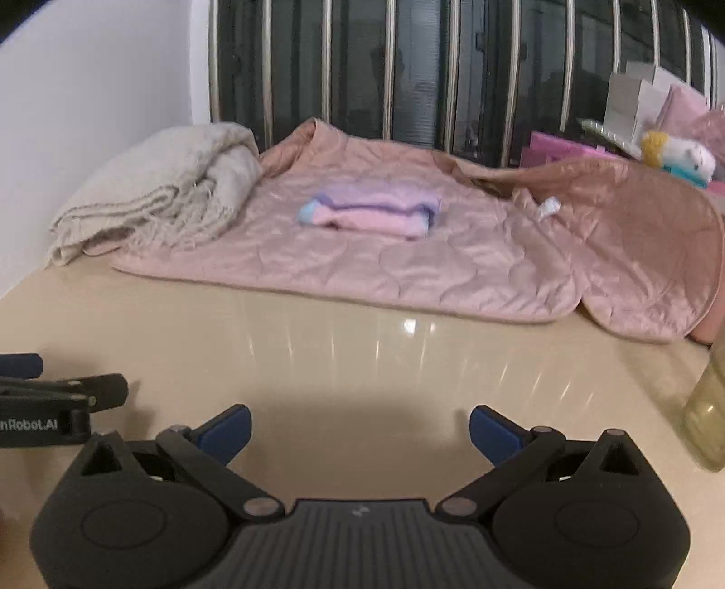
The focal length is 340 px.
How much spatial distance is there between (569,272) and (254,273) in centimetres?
27.0

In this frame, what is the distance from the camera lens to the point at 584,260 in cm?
31.3

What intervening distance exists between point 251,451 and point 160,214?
0.319 meters

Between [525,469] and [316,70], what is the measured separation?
2.623 feet

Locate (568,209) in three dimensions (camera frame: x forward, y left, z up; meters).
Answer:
(0.417, -0.308, 0.178)

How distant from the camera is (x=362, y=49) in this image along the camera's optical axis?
0.551 m

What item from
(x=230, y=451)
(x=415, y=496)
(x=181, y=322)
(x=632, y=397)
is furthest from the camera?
(x=181, y=322)

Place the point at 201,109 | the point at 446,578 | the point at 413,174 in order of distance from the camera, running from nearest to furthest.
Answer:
the point at 446,578
the point at 413,174
the point at 201,109

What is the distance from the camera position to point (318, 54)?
1.814 feet

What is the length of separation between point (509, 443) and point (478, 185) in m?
0.533

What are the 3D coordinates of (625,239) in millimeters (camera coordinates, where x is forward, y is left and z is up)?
(312, -321, 108)

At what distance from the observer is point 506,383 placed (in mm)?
188

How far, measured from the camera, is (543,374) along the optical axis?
19.4cm

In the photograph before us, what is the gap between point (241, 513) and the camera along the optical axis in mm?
52

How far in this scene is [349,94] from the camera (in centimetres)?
61.6

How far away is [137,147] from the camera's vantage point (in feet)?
1.348

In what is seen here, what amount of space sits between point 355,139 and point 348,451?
663 mm

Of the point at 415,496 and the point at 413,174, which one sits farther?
the point at 413,174

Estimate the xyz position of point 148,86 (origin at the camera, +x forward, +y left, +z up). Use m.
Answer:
(0.489, 0.478, 0.538)

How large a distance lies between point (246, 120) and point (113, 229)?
511 millimetres

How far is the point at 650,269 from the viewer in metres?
0.266

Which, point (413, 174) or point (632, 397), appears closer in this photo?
point (632, 397)
